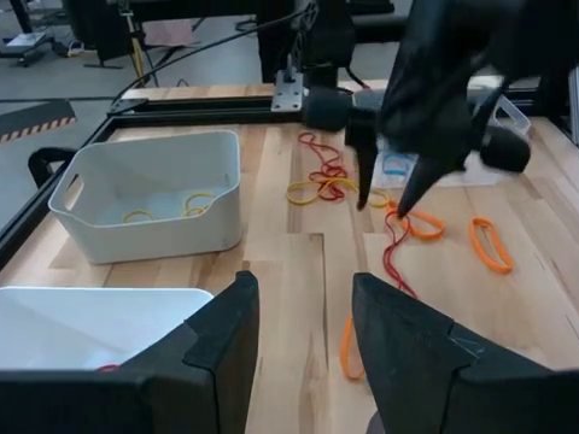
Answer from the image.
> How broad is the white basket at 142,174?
around 19.0 cm
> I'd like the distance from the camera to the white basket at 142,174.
around 50.6 cm
